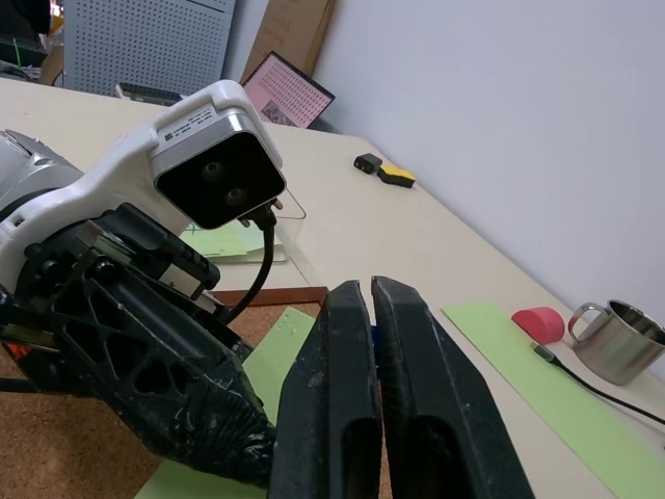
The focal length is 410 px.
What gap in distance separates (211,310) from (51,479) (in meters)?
0.109

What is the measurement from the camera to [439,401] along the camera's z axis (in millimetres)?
60

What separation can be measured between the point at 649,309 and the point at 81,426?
0.651 meters

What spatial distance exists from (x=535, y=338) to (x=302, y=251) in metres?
0.302

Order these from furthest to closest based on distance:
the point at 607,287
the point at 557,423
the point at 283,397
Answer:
the point at 607,287 → the point at 557,423 → the point at 283,397

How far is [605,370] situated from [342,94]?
773mm

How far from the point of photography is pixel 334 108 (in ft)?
3.283

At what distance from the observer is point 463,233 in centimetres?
70.6

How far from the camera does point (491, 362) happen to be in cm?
42.1

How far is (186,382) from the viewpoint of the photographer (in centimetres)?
9.2

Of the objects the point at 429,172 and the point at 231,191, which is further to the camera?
the point at 429,172

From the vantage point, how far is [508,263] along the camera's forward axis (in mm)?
667

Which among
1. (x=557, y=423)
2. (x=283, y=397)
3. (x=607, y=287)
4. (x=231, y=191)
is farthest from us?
(x=607, y=287)

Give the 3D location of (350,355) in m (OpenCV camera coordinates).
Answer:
(0.004, 0.017, 0.067)

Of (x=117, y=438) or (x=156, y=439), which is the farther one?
(x=117, y=438)

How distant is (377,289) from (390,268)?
414 millimetres

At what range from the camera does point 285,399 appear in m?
0.063

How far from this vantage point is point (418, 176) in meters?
0.827

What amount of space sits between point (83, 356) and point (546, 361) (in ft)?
1.591

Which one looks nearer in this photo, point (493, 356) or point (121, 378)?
point (121, 378)

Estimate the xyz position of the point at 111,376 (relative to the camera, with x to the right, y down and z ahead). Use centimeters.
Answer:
(-5.2, 3.0, 9.9)

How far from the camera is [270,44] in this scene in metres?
1.196

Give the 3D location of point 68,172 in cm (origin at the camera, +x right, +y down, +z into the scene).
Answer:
(-10.1, -3.1, 16.0)
